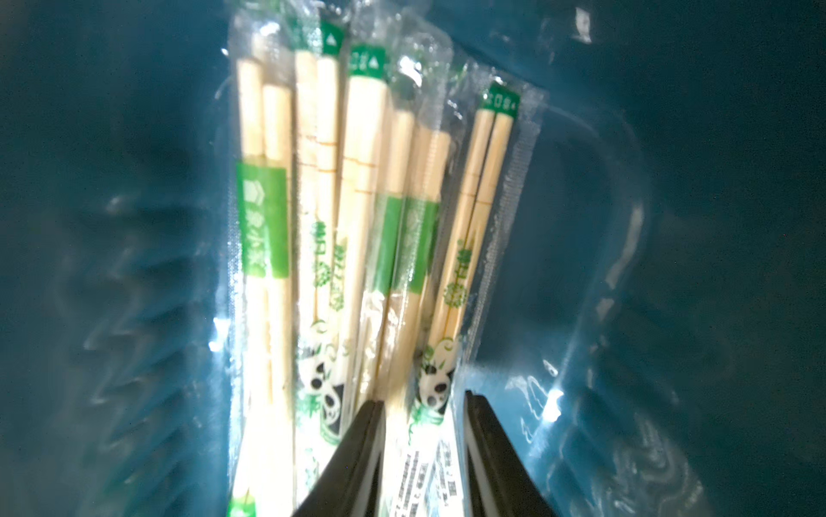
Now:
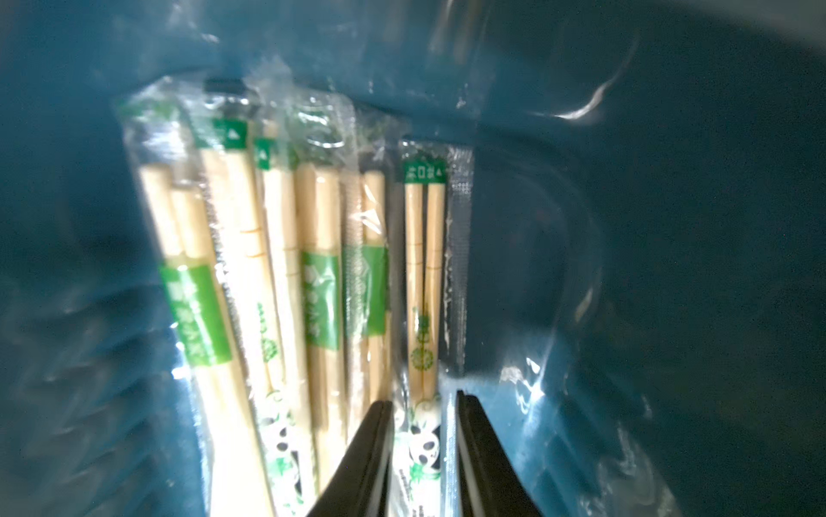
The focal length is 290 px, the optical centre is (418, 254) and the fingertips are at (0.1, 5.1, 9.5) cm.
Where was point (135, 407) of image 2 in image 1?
[168, 337]
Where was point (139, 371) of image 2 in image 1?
[177, 297]
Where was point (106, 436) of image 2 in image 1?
[133, 364]
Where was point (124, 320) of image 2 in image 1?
[166, 240]
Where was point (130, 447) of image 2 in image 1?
[159, 378]
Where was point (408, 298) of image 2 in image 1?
[455, 230]
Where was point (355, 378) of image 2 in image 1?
[390, 333]
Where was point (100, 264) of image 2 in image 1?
[145, 170]
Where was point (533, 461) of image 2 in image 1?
[550, 449]
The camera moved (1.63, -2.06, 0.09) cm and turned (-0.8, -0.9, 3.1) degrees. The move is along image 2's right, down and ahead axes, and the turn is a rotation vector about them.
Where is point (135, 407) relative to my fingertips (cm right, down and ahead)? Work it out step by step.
Match in image 1: (168, 337)
Lens distortion: small, but non-square pixels can throw off triangulation
Estimated depth ≈ 9.4 cm
Right of the camera ≈ -9.2 cm
Down from the camera ≈ 4.7 cm
Offset = (right, down, depth) − fingertips = (-9.2, 4.7, 9.4) − (0.1, 5.1, 9.5) = (-9.3, -0.4, -0.1) cm
Is that point where the fingertips would close? no
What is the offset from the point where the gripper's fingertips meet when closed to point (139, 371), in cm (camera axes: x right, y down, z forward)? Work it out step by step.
Match in image 1: (177, 297)
Lens distortion: small
With the camera's turn undone = (177, 297) rotated by (0.8, 0.9, -3.1) degrees = (188, 305)
Parallax in y = 305 − 371 = -66 px
Pixels from centre = 305 − 254 = 51 px
Depth = (focal length × move down − pixels from centre × move ahead) ÷ parallax = (290 × (-2.06) − 51 × 0.09) ÷ (-66) = (-597.4 − 4.59) ÷ (-66) = -601.99 ÷ (-66) = 9.1 cm
Right of the camera ≈ -8.8 cm
Down from the camera ≈ 3.4 cm
Offset = (right, down, depth) − fingertips = (-8.8, 3.4, 9.1) − (0.1, 5.1, 9.5) = (-8.9, -1.7, -0.4) cm
Is that point where the fingertips would close? no
